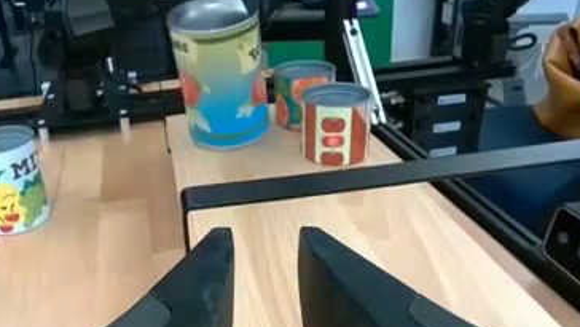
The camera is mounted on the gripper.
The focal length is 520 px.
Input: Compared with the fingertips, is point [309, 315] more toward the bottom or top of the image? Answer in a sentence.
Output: Point [309, 315] is nearer the bottom of the image than the fingertips.
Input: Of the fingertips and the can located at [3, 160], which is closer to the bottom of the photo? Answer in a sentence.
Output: The fingertips are closer to the bottom edge than the can located at [3, 160].
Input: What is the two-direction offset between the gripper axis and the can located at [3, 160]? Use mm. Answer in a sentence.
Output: In gripper coordinates, pointing the fingers straight at the can located at [3, 160] calls for a shift of 197 millimetres to the left and 102 millimetres down.
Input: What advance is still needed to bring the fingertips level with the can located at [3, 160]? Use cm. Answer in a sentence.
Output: The remaining forward travel before the fingers are even with the can located at [3, 160] is 32.7 centimetres.
